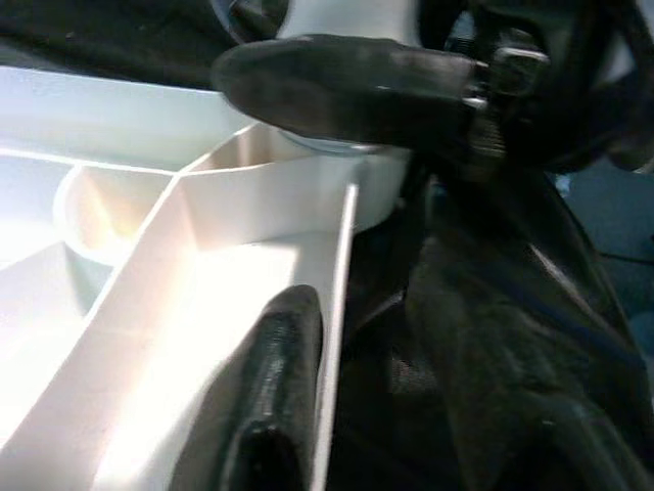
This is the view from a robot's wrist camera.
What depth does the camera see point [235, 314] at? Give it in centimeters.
~13.0 cm

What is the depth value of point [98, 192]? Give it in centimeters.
~13.6 cm

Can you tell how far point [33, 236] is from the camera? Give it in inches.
~5.6 in

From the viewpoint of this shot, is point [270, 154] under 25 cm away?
yes

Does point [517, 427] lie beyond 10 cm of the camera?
no

